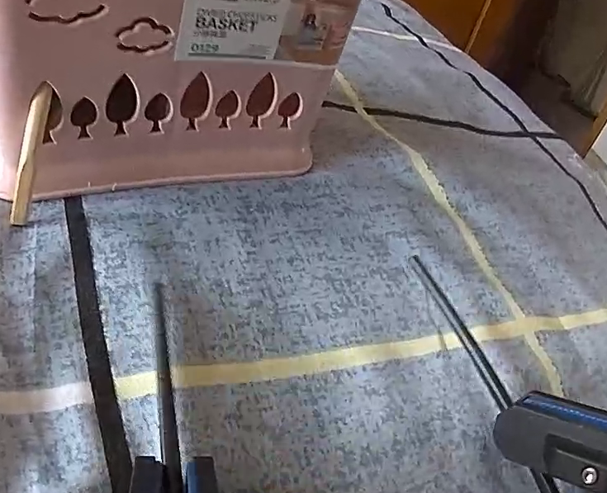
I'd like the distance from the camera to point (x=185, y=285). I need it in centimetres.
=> 16 centimetres
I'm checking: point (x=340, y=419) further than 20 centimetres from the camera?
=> no
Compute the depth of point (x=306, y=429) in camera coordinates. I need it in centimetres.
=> 14 centimetres
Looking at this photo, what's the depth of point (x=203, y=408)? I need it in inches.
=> 5 inches
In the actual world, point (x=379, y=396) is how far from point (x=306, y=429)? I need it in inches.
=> 1 inch
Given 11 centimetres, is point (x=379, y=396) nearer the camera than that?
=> no
